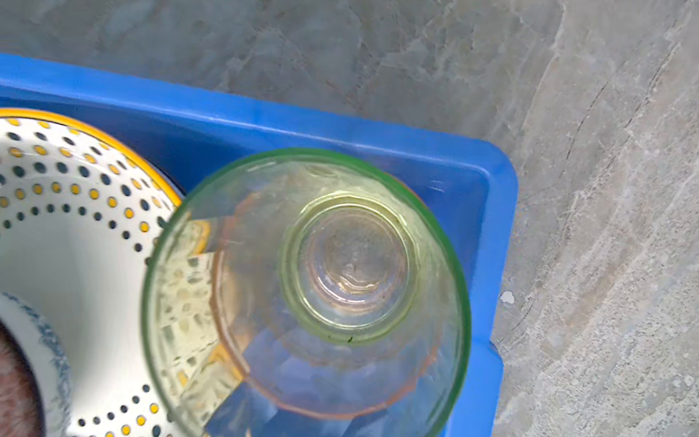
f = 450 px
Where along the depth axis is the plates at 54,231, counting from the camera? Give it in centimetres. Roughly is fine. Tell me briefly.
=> That's 26 centimeters.
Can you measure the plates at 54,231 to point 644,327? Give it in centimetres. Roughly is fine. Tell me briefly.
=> I get 35 centimeters.
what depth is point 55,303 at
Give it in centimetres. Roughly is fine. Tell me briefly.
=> Looks like 26 centimeters.
